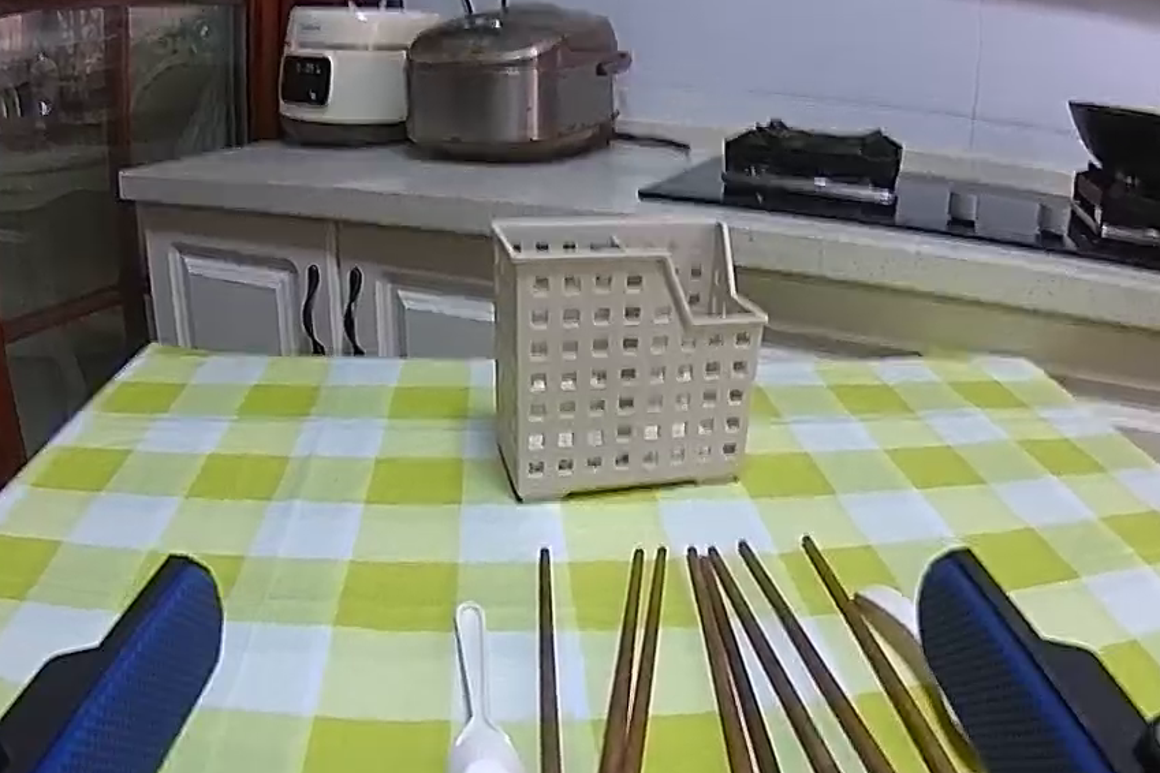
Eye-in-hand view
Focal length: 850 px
Can you tell whether the basket is broader than 72 mm? Write 1 for yes and 0 for no. Answer: 1
Which one's further back, the dark brown chopstick seen at x=858, y=613 or the black gas hob? Answer: black gas hob
What's the depth of the basket in this frame in mm? Number only. Answer: 462
